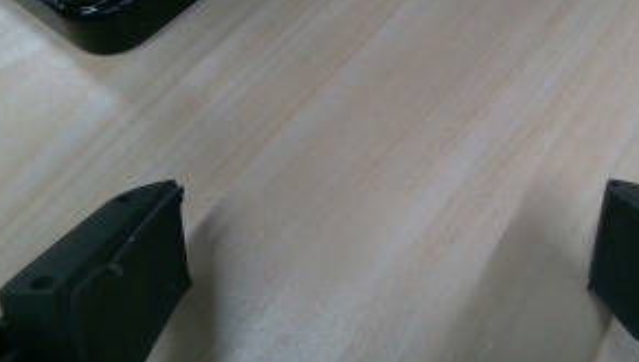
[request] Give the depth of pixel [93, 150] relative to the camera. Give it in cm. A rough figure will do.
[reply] 12 cm
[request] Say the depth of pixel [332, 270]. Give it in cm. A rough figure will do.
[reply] 10 cm
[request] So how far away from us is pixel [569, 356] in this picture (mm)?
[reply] 92 mm
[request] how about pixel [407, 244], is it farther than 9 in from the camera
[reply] no
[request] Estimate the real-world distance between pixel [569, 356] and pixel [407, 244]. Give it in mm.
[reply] 39 mm
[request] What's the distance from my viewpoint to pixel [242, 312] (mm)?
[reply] 99 mm
